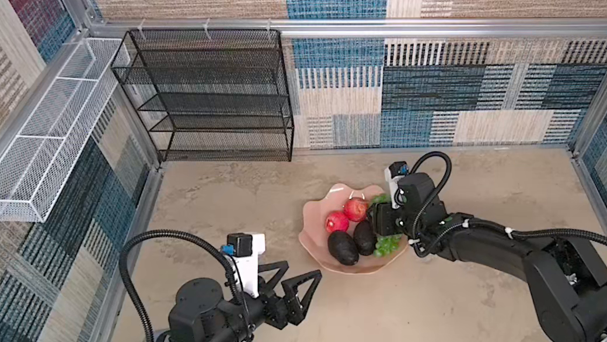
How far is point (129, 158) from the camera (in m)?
1.150
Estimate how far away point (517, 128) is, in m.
1.231
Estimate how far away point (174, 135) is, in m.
1.163
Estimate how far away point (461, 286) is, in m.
0.975
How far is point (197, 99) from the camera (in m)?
1.131
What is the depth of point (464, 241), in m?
0.698
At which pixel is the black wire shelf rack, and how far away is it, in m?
(195, 95), 1.124 m
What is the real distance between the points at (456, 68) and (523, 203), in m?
0.379
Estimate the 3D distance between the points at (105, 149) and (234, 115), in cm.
31.6
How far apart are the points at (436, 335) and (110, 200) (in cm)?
81.1
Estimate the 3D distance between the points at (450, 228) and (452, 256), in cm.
5.0
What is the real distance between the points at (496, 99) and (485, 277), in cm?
47.4
